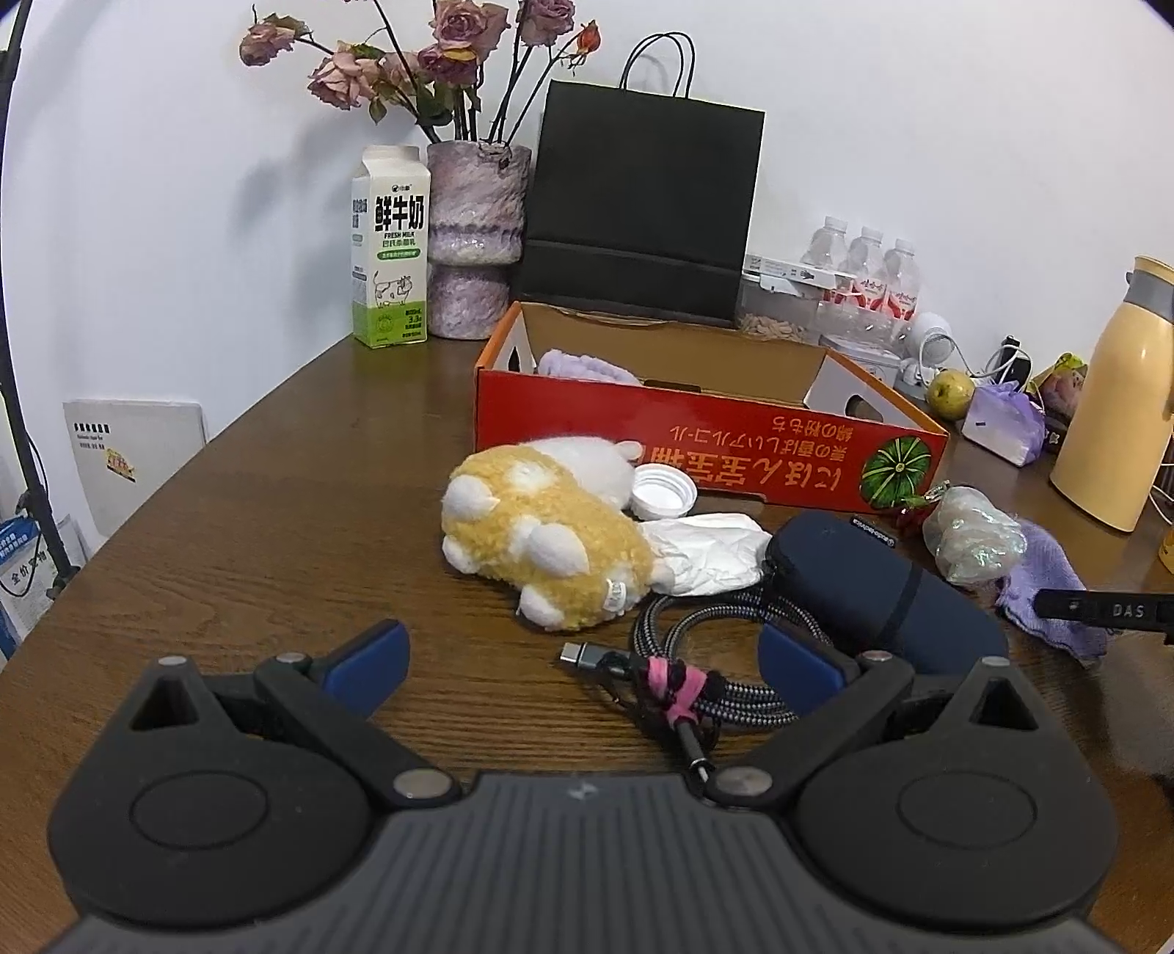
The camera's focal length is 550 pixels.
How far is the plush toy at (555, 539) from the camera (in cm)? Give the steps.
Actual span ~ 9.4 cm
Edges: (456, 469), (639, 599)
Apparent span = sqrt((639 - 456)**2 + (599 - 469)**2) = 224 px
Distance from the camera = focal length * actual span / apparent span = 550 * 9.4 / 224 = 23.1 cm
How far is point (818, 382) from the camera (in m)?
0.527
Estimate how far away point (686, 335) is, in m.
0.513
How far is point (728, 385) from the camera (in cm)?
53.8
